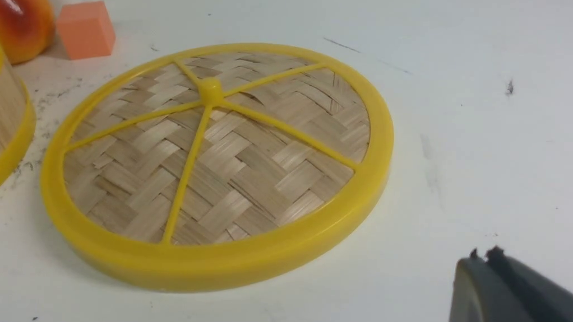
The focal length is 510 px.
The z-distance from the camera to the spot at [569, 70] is 38 cm.
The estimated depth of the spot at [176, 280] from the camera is 25 cm.
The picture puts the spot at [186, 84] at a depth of 35 cm.
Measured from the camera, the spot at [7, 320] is 26 cm away.
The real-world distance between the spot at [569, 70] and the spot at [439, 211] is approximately 18 cm.
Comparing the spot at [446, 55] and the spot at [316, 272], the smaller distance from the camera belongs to the spot at [316, 272].
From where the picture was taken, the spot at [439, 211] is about 29 cm away.
